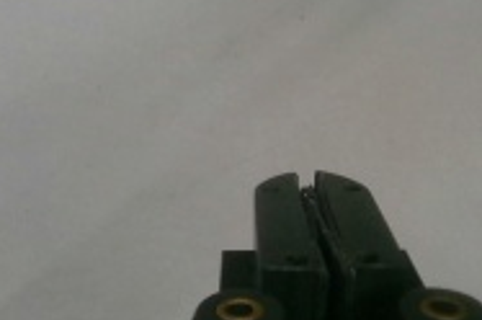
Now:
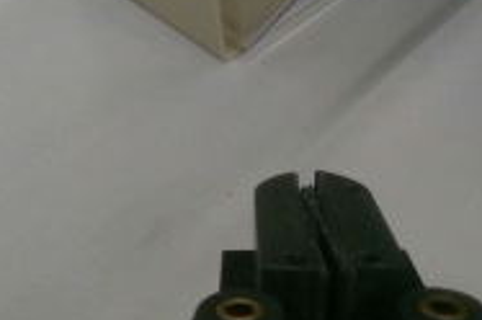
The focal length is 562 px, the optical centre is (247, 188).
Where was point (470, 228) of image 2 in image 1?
out of view
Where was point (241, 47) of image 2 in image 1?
out of view
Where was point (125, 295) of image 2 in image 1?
[196, 105]
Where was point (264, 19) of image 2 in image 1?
out of view
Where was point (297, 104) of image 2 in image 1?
out of view
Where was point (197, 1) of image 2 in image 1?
out of view
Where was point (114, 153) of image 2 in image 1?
out of view
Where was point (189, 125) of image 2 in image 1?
out of view
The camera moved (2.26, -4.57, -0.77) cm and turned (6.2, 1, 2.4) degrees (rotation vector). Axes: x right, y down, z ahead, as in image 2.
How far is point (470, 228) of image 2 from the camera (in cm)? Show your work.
In image 1: out of view, so can't triangulate
Depth ≈ 23.5 cm
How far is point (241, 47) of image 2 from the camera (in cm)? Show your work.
In image 1: out of view, so can't triangulate
Depth ≈ 28.4 cm
